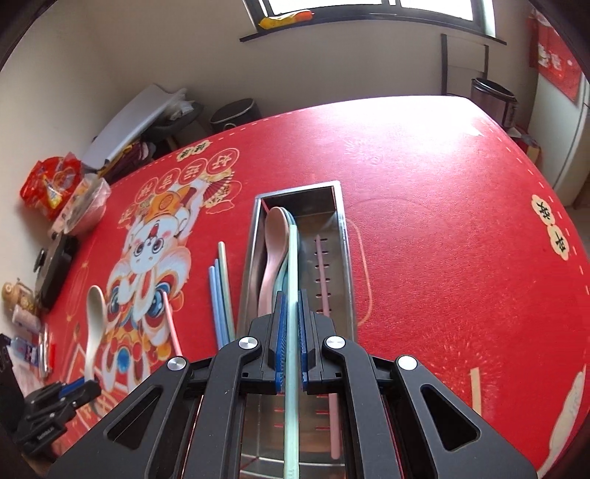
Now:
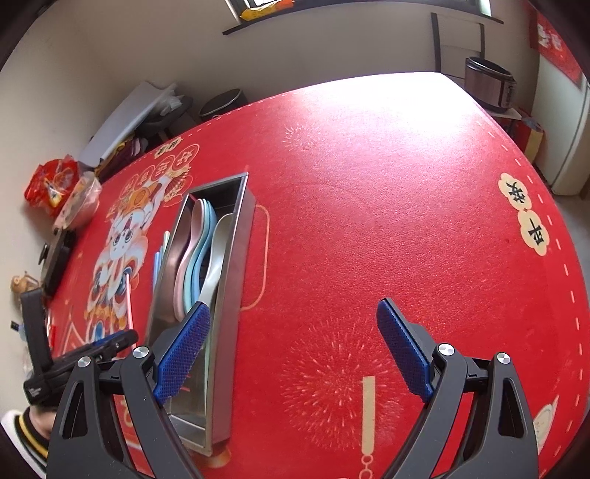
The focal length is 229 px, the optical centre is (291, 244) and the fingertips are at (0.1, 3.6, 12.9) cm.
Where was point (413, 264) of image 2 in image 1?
[491, 271]
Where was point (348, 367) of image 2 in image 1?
[459, 364]
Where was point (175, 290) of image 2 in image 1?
[261, 311]
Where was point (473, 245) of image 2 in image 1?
[525, 254]
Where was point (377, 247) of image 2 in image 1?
[463, 259]
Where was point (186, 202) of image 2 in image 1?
[259, 209]
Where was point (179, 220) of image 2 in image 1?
[256, 229]
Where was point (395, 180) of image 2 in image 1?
[463, 199]
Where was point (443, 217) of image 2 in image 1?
[502, 232]
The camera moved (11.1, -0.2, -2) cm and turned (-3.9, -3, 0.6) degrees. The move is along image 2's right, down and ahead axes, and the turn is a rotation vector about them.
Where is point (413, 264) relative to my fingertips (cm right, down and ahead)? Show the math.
Same point in image 1: (491, 271)
Lens distortion: too large to triangulate
Depth ~ 17.9 cm
Right of the camera ~ 10.8 cm
Down from the camera ~ 1.7 cm
From the fingertips = (right, down, depth) - fingertips = (10.8, 1.7, 17.9) - (0.1, 3.6, 12.9) = (10.7, -1.9, 5.0) cm
If I closed now, would that point be between the fingertips? no
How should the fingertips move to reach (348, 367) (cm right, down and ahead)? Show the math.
Same point in image 1: (459, 364)
Lens distortion: too large to triangulate
Depth ~ 15.7 cm
Right of the camera ~ 4.5 cm
Down from the camera ~ 9.6 cm
From the fingertips = (right, down, depth) - fingertips = (4.5, 9.6, 15.7) - (0.1, 3.6, 12.9) = (4.4, 6.0, 2.8) cm
If I closed now, would that point be between the fingertips? no
